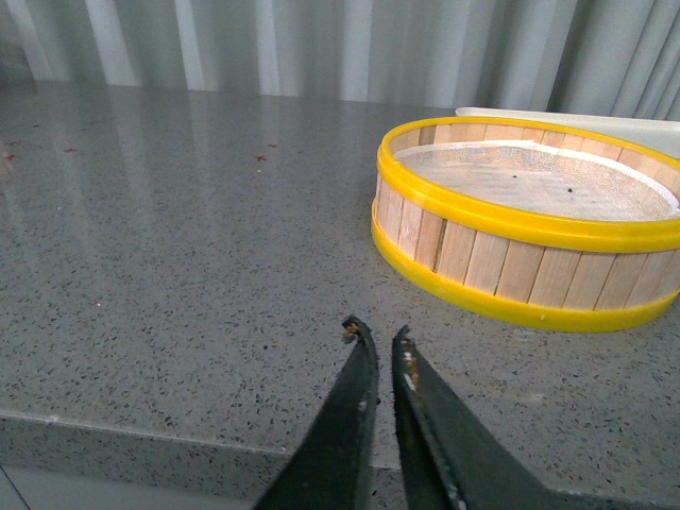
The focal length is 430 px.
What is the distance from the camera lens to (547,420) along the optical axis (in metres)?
0.18

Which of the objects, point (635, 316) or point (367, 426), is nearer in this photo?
point (367, 426)

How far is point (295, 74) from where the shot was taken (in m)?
0.75

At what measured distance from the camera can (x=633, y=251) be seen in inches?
8.08

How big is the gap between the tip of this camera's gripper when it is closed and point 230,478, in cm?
11.5

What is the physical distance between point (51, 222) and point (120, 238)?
64 millimetres

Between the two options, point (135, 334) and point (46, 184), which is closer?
point (135, 334)

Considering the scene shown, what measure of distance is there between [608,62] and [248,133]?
57.5 centimetres

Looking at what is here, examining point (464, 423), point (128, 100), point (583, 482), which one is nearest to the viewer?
point (464, 423)

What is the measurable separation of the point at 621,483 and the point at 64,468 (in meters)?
0.23

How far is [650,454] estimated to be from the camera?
0.17 meters

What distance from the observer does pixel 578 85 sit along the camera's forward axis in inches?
27.78

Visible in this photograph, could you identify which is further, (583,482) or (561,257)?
(561,257)

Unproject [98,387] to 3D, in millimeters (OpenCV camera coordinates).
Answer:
(-108, 56, 188)

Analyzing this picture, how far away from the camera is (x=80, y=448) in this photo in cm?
17.7

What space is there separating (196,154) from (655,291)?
1.386 feet

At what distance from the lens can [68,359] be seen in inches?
7.93

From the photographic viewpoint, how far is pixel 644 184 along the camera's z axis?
32.1 cm

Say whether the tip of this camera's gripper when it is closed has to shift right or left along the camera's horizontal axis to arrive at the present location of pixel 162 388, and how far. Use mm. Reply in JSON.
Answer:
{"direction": "left", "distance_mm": 88}

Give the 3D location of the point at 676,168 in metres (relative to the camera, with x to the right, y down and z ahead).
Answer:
(0.242, -0.067, 0.301)

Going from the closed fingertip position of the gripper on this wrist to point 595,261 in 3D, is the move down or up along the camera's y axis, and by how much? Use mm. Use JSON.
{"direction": "up", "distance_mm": 21}

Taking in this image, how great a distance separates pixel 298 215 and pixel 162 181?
0.14m

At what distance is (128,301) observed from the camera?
240 mm

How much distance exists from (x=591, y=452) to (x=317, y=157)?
0.38m

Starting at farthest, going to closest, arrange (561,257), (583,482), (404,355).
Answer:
(561,257)
(583,482)
(404,355)

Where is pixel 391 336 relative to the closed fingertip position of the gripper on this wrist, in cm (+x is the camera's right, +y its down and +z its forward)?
(1.9, 1.8, 12.4)

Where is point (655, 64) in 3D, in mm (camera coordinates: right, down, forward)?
(495, -309, 660)
